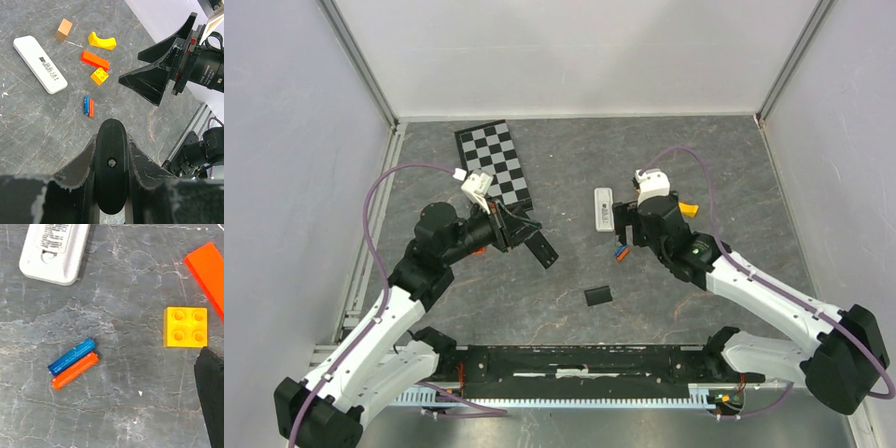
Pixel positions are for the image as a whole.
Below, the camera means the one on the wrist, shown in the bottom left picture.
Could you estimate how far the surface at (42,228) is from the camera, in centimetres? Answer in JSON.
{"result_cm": 28}
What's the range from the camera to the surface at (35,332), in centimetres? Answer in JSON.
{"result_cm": 29}
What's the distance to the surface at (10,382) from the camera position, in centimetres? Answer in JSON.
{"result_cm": 29}
